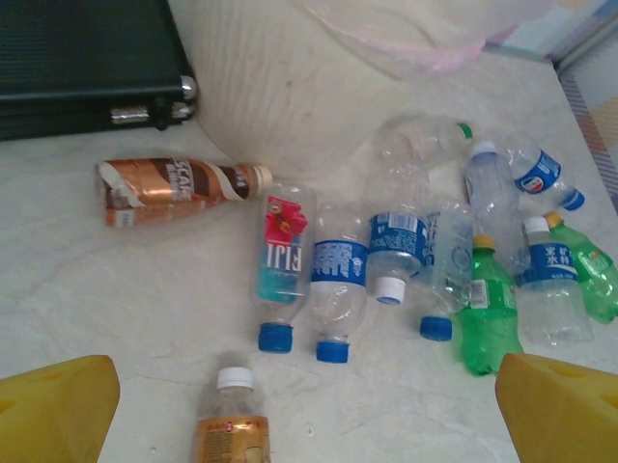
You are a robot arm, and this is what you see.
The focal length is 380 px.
* **the bottle seen at (342, 231) fingertip range:** 29.5cm
* **forward gap from the jaw tips along the approach axis to the black case seen at (89, 65):** 30.2cm
* **jaw tip to the white cap seen at (235, 376) distance:** 25.0cm
* **sideways and up-down end effector shift to the black case seen at (89, 65):** 19.3cm to the left, 6.0cm up
